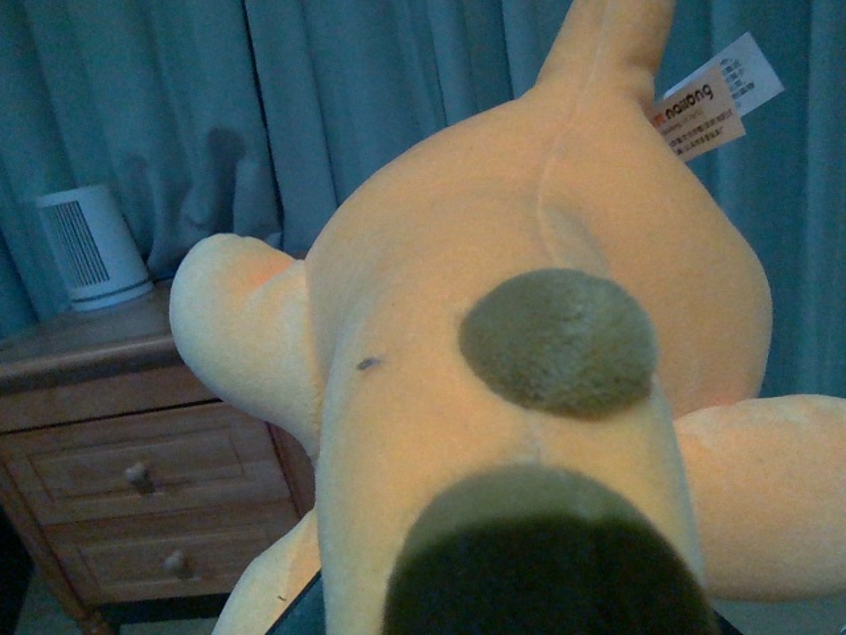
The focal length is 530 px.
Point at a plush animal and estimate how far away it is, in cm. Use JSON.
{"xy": [483, 351], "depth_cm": 6.3}
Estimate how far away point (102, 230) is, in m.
0.839
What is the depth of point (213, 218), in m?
0.864
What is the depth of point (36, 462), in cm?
71.5
